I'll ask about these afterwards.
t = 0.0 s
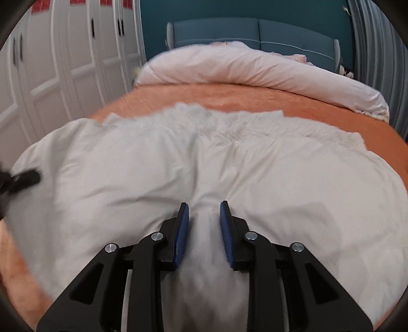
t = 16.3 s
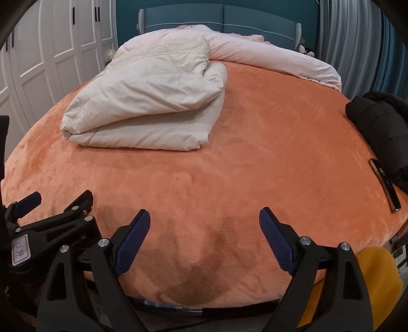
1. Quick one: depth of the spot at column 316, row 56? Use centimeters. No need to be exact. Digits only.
131
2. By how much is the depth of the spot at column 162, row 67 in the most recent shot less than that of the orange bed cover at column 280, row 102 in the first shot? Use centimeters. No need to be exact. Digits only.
25
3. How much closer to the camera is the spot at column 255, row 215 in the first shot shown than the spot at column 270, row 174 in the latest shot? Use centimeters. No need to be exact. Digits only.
9
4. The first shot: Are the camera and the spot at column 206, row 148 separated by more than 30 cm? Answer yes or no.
no
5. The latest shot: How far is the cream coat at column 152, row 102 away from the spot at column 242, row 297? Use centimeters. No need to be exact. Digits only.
23
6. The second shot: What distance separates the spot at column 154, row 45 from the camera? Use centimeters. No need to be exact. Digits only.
25
